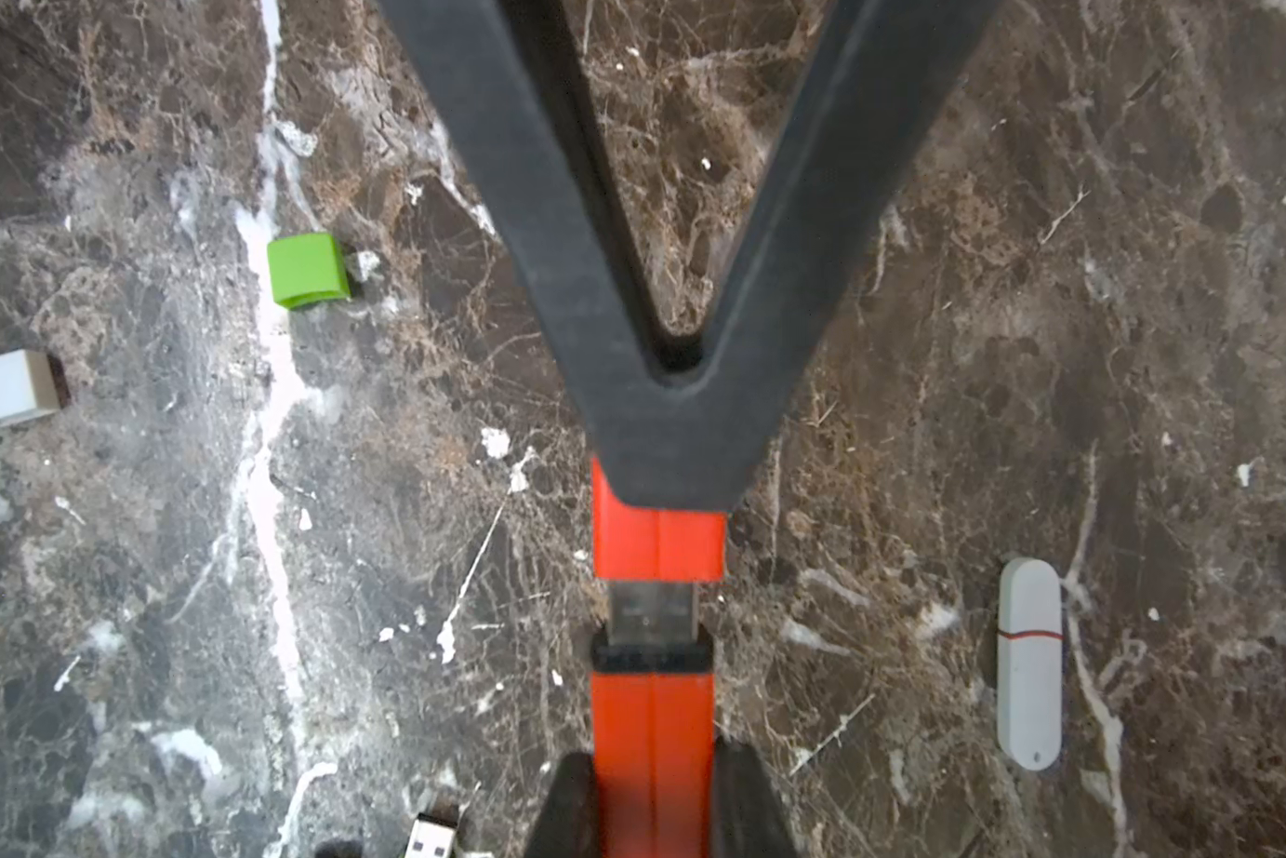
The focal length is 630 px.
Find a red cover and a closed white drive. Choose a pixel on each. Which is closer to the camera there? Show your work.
Red cover: at (657, 536), depth ≈ 8.0 cm
Closed white drive: at (1028, 662), depth ≈ 19.5 cm
Comparison: 8.0 < 19.5
Closer: red cover
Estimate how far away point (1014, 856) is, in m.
0.200
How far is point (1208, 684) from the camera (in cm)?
21.0
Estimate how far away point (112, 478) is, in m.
0.176
